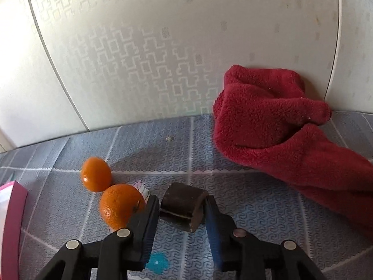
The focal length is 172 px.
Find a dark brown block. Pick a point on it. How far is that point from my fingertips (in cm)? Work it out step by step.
Where the fingertips would meet: pixel (182, 201), depth ≈ 12.9 cm
Dark brown block: pixel (183, 208), depth ≈ 11.0 cm
Ahead = object depth - fingertip depth = 11.0 - 12.9 = -1.9 cm
Right of the fingertips ≈ 0.1 cm
Down from the fingertips ≈ -0.1 cm
Straight-line distance = √(ahead² + right² + down²) = √((-1.9)² + 0.1² + (-0.1)²) = 1.9 cm
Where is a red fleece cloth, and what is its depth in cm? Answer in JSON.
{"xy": [296, 140], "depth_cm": 10.9}
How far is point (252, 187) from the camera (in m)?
0.146
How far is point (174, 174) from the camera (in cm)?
17.2
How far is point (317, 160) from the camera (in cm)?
10.1
